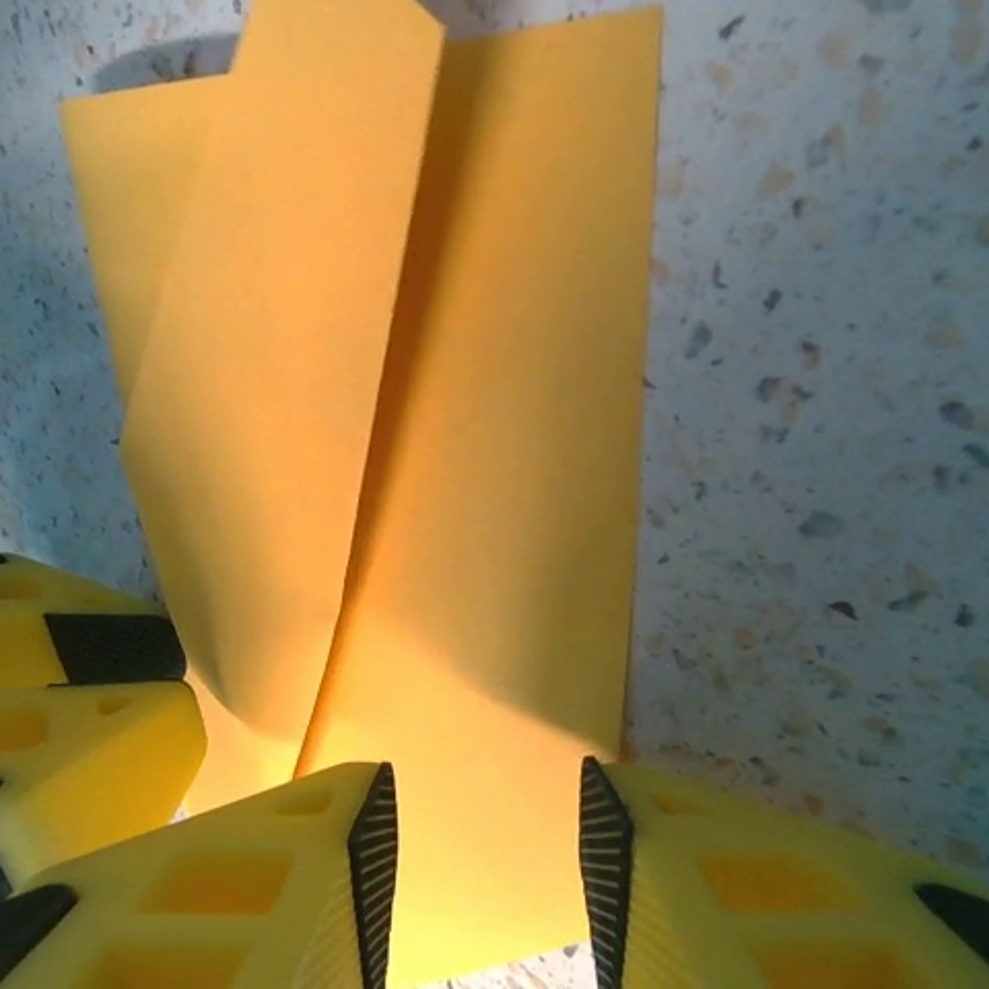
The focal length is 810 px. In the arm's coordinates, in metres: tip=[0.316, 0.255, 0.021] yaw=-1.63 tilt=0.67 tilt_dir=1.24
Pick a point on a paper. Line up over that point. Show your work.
Paper: at (476, 670)
Where the gripper would land: (547, 751)
Offset right in the image ~ -0.012 m
Offset up in the image ~ 0.008 m
Image right, in the arm's axes = (cos(yaw), sin(yaw)) = (cos(-1.63), sin(-1.63)) = (-0.059, -0.998)
Image up, in the arm's axes = (-sin(yaw), cos(yaw)) = (0.998, -0.059)
Move = offset right * image right + offset up * image up = -0.012 * (-0.059, -0.998) + 0.008 * (0.998, -0.059) = (0.009, 0.012) m
Goal = tip + move = (0.316, 0.255) + (0.009, 0.012) = (0.325, 0.267) m
Distance to move = sqrt(0.009**2 + 0.012**2) = 0.015 m
Already lined up (within 0.02 m)? 0.015 < 0.02, so yes
